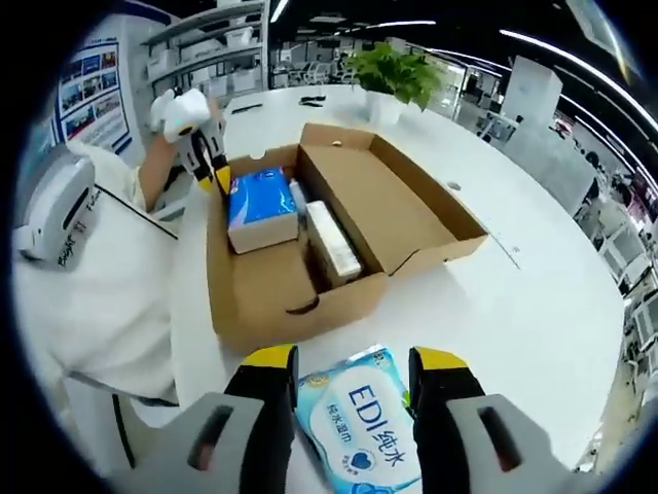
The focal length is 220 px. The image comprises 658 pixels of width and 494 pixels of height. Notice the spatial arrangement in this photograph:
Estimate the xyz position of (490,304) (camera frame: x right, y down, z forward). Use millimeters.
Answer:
(219, 80, 269)

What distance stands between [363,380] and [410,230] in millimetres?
176

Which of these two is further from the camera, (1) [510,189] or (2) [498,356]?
(1) [510,189]

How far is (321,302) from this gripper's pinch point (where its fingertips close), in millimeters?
55

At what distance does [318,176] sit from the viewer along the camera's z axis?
29.2 cm

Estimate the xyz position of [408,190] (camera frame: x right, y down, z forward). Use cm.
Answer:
(10.1, -9.8, 33.2)

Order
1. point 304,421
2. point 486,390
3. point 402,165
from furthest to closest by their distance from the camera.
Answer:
point 402,165 > point 486,390 > point 304,421

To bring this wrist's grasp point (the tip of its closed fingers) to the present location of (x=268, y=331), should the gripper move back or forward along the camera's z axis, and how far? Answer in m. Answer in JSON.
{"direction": "forward", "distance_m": 0.050}

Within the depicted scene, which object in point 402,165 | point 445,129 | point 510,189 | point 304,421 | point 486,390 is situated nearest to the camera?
point 304,421

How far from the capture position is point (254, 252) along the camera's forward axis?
29.9 cm

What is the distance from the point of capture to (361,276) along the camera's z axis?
0.23 metres

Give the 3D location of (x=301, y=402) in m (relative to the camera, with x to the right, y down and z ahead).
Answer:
(-0.036, 0.121, 0.140)

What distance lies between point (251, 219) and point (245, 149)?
15.69 inches

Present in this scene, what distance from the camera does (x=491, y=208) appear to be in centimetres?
42.6

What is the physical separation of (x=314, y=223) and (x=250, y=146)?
46.1 centimetres

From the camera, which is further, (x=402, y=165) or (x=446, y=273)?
(x=402, y=165)

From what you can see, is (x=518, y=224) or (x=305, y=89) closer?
(x=518, y=224)

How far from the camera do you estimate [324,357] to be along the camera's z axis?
0.714 feet

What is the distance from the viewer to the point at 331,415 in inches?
5.19

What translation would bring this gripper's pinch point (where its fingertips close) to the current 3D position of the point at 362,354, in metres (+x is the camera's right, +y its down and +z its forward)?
(0.007, 0.059, 0.093)

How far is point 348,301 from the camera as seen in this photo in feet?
0.63

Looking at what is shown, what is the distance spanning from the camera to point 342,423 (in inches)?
5.00

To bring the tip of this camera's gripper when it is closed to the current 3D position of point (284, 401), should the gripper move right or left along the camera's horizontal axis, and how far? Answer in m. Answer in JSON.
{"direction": "left", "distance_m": 0.035}

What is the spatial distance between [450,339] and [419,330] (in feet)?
0.15

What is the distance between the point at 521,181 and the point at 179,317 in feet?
3.33

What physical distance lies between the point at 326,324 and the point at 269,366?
0.455ft

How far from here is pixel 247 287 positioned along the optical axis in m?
0.26
